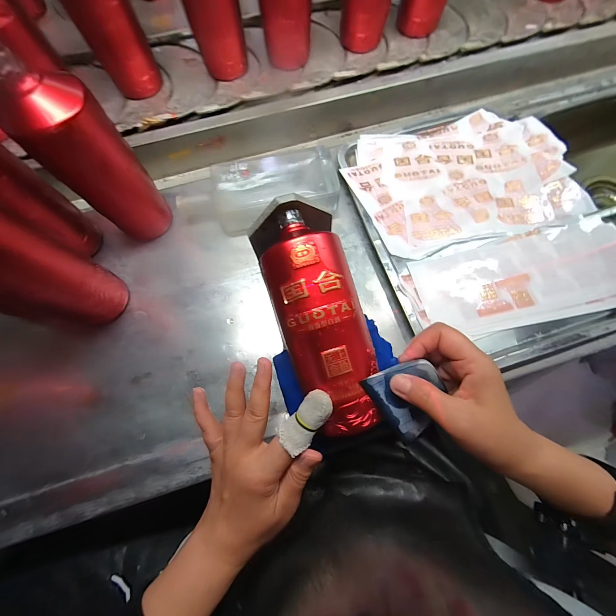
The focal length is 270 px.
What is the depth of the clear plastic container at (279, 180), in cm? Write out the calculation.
Edge pixels: (213, 204), (338, 177)
Real size ≈ 18.2 cm
Apparent size = √((338 − 213)² + (204 − 177)²) = 128 px
Distance from the camera = focal length × real size / apparent size = 270 × 18.2 / 128 = 38.4 cm
